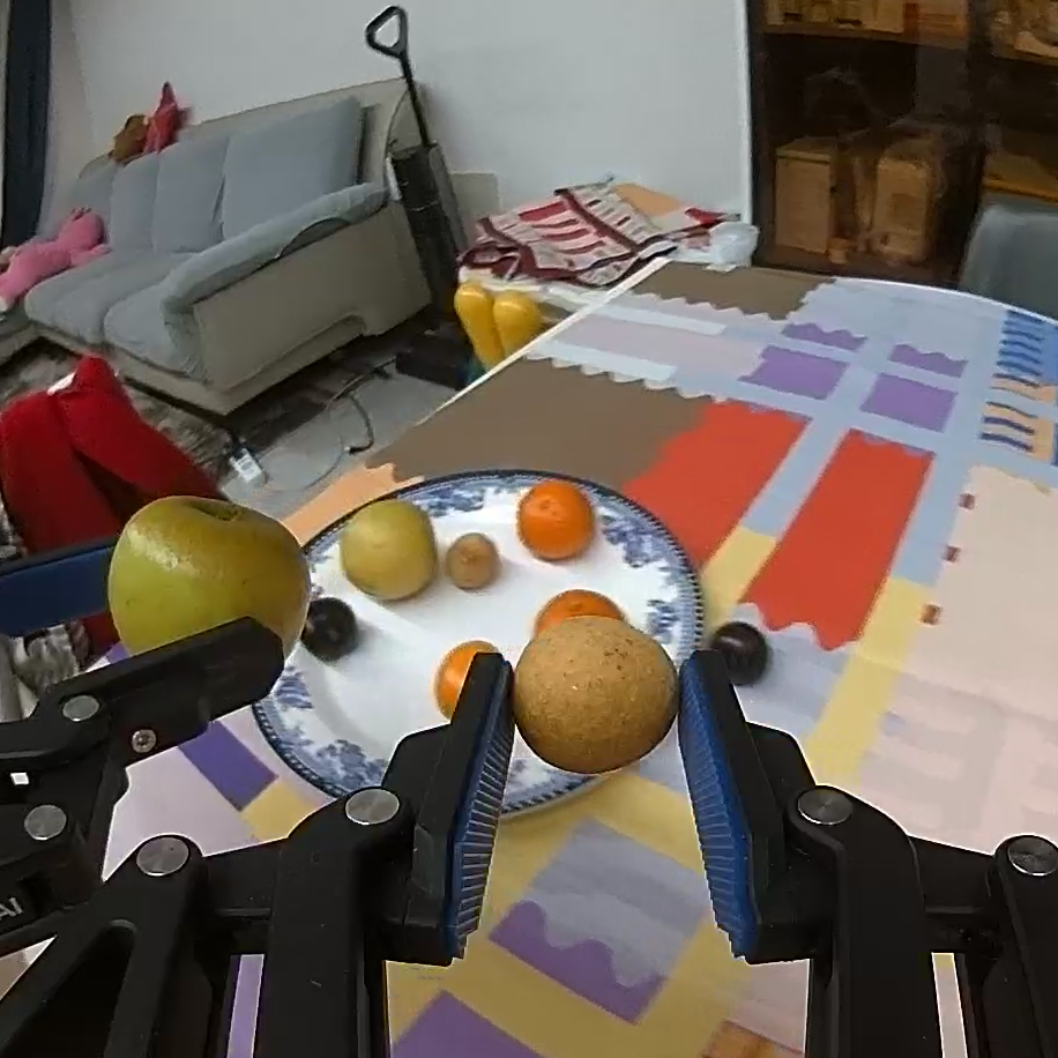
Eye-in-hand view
- Could a parallel gripper set to 60 millimeters close around the orange at column 556, row 522?
Options: No | Yes
- Yes
- Do you think the green-yellow fruit at column 190, row 564 or the colourful patchwork cloth at column 1030, row 559 is closer to the camera?
Options: the green-yellow fruit | the colourful patchwork cloth
- the green-yellow fruit
- What distance is there between the blue-patterned white plate at column 337, row 721 and the orange at column 556, row 522?
Options: 249 millimeters | 141 millimeters
- 141 millimeters
- Between the green-yellow fruit at column 190, row 564 and the colourful patchwork cloth at column 1030, row 559, how far is it?
Options: 254 millimeters | 842 millimeters | 564 millimeters | 378 millimeters
- 378 millimeters
